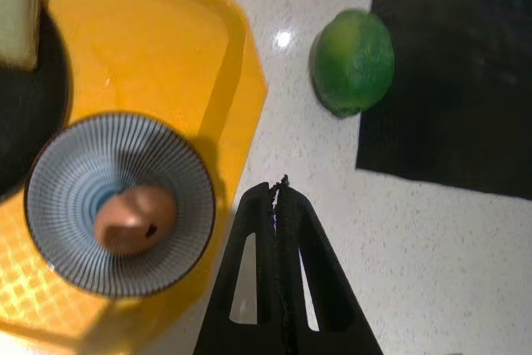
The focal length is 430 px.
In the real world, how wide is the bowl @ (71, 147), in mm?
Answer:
117 mm
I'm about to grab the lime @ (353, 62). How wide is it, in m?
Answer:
0.068 m
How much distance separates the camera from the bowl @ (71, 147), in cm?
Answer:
26.9 cm
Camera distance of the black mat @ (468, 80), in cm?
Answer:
44.7 cm
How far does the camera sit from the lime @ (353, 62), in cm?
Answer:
33.8 cm
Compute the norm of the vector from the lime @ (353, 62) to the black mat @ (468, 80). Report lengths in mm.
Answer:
190 mm
